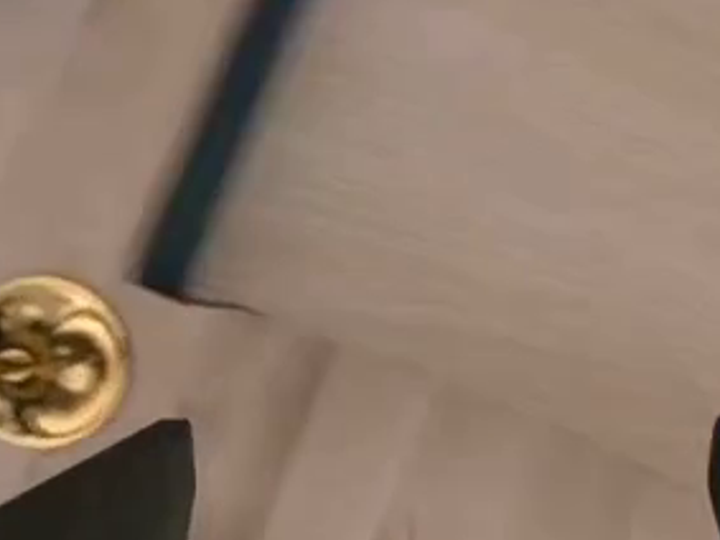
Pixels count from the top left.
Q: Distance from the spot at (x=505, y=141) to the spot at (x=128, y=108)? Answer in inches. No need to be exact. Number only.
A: 8
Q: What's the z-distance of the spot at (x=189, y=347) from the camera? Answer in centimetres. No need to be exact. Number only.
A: 33
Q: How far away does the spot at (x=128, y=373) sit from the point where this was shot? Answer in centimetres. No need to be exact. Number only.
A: 32
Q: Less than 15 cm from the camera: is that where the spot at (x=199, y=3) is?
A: No.
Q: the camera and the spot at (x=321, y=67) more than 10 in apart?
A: No.
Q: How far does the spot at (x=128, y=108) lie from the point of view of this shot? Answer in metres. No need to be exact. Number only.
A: 0.33
